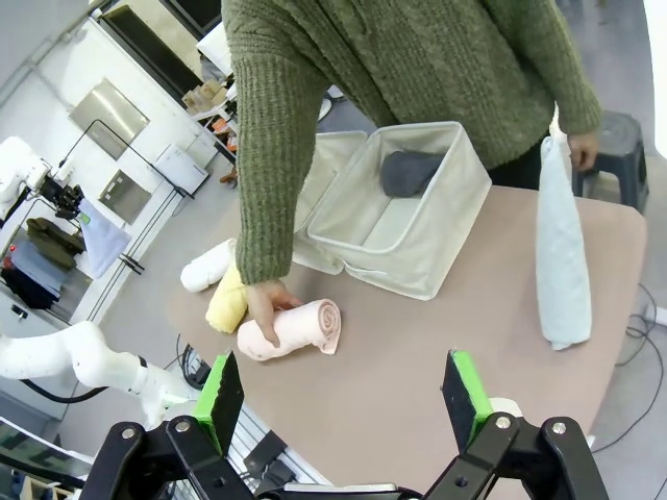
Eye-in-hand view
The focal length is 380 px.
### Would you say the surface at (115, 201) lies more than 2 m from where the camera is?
yep

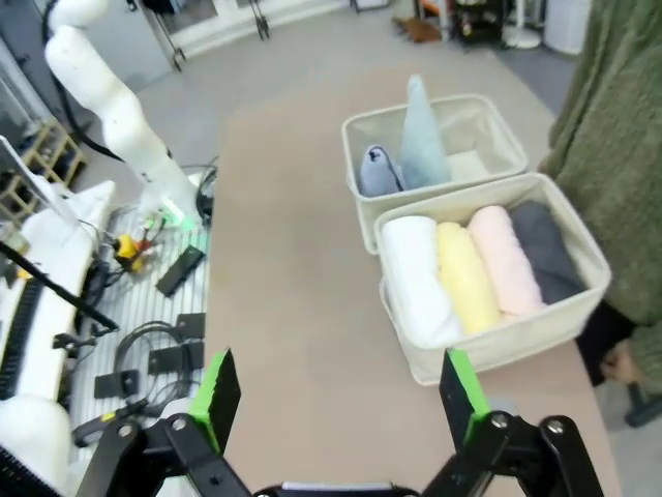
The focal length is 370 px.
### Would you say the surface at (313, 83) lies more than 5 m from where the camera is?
nope

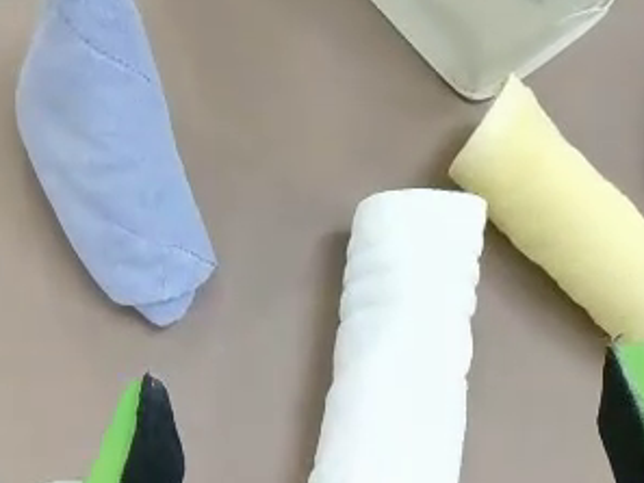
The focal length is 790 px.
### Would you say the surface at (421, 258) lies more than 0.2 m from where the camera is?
yep

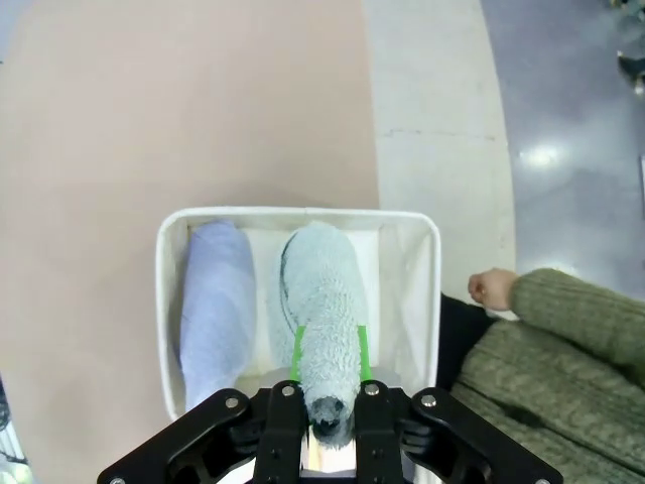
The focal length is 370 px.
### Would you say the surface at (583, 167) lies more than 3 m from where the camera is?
nope

